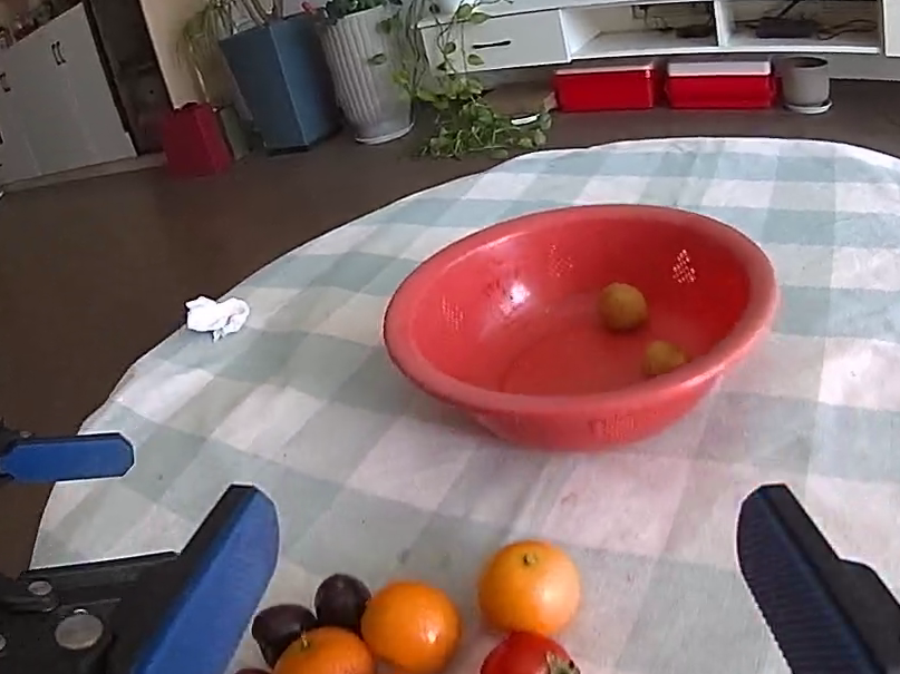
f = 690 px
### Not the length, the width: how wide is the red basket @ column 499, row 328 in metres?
Somewhere near 0.182 metres.

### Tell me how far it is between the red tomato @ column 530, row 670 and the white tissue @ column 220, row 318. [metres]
Straight line: 0.369 metres.

